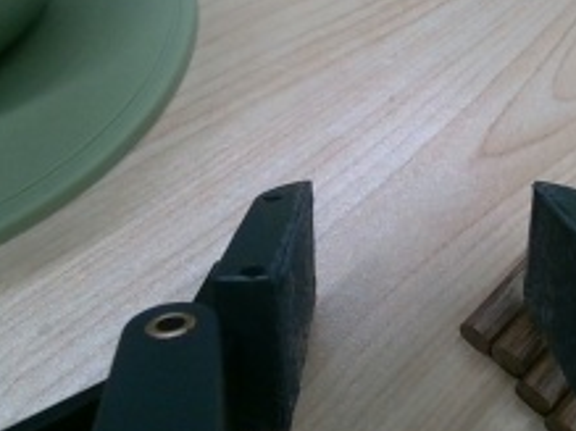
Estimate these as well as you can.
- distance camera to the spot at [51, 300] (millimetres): 119
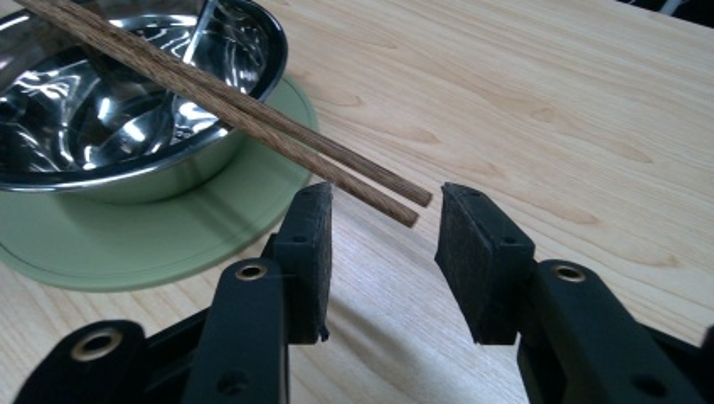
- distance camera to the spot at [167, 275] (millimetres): 142
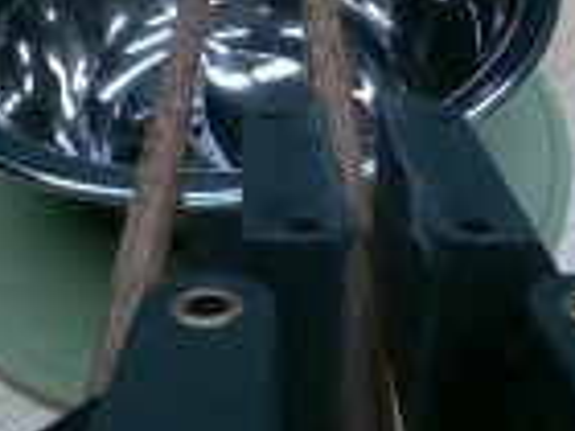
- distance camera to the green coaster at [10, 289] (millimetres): 192
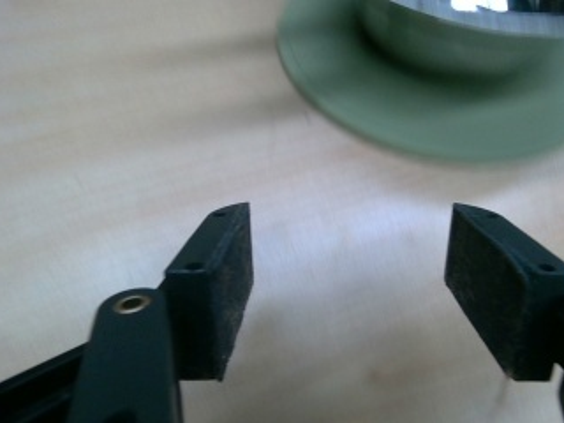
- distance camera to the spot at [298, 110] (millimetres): 162
